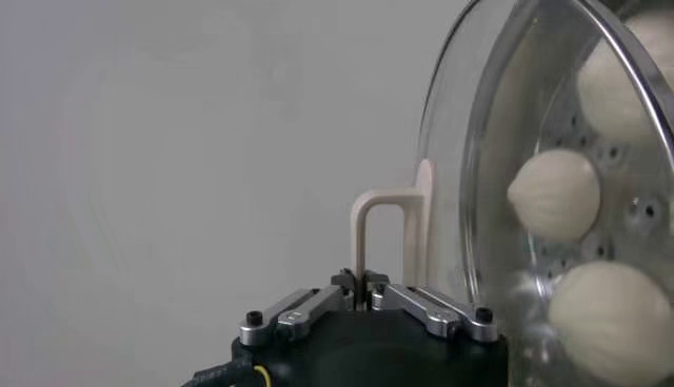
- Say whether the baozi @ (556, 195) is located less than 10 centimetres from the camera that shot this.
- No.
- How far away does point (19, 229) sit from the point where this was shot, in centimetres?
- That's 53.3 centimetres.
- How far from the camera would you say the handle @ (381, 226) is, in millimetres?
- The camera is 537 millimetres from the handle @ (381, 226).
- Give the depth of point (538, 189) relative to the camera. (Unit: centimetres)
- It's roughly 27.8 centimetres from the lens.
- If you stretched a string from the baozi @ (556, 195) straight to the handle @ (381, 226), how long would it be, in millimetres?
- The distance is about 293 millimetres.
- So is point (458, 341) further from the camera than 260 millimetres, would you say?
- No.
